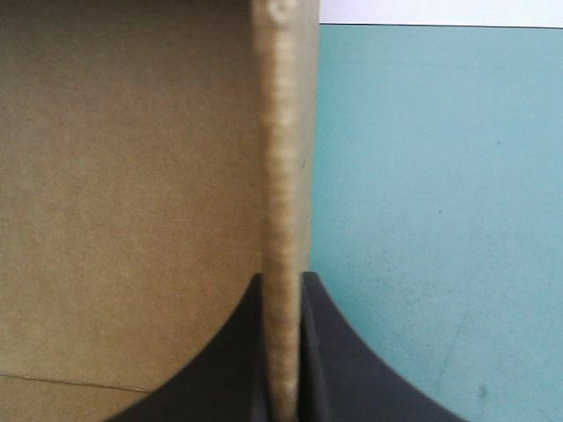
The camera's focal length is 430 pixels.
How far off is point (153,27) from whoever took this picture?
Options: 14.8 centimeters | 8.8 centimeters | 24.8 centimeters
14.8 centimeters
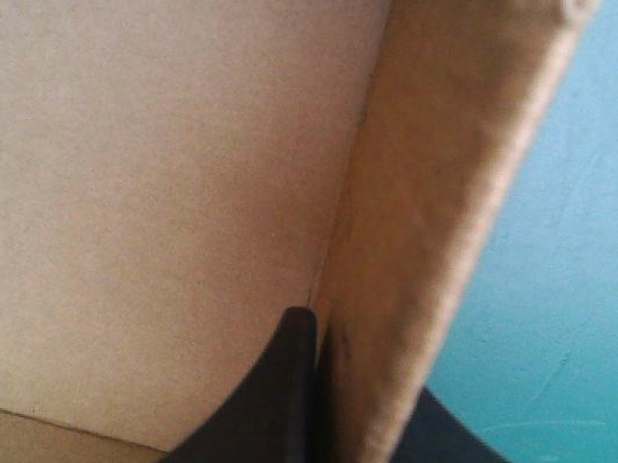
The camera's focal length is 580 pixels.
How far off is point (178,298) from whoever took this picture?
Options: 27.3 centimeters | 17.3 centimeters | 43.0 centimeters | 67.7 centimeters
17.3 centimeters
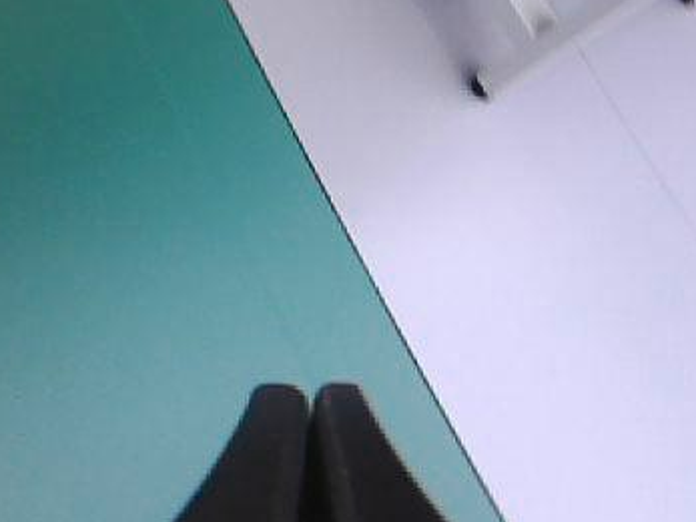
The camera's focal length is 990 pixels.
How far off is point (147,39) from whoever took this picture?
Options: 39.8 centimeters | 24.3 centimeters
39.8 centimeters
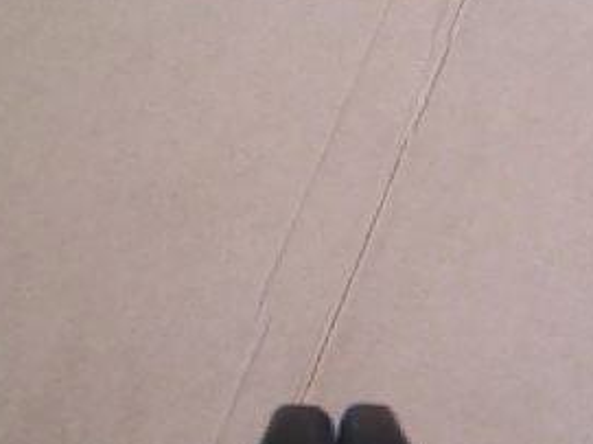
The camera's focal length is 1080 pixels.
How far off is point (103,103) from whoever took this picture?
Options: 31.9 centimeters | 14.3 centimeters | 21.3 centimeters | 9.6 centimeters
31.9 centimeters
